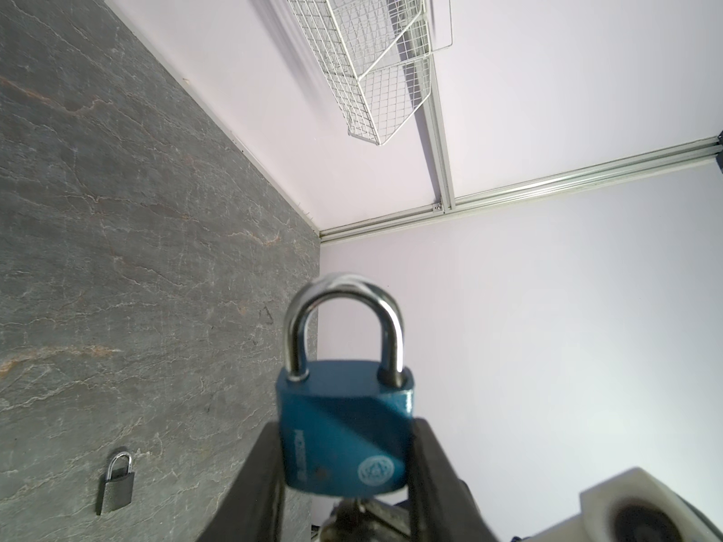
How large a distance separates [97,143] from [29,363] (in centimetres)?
24.0

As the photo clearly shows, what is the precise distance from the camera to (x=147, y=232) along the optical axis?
0.39m

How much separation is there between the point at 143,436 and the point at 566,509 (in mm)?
744

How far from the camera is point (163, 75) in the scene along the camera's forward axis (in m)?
0.45

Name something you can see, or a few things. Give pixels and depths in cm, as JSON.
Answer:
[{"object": "blue padlock", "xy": [341, 422], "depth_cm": 8.0}]

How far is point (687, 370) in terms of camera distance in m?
0.63

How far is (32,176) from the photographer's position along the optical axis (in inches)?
11.06

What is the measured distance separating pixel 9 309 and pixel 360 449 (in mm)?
362

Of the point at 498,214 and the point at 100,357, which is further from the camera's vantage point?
the point at 498,214

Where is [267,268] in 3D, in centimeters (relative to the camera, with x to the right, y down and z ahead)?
(-20.5, -0.4, 64.4)

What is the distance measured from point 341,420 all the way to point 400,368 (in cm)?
2.0

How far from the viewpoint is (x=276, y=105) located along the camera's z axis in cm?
57.7

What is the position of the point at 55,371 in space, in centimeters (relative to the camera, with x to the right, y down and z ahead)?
(-30.2, 9.3, 27.9)

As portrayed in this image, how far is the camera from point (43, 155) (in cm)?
29.1

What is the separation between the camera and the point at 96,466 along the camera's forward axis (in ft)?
0.99

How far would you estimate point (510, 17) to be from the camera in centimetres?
45.3

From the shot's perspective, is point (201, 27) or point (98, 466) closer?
point (98, 466)

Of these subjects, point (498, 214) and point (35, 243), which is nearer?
point (35, 243)
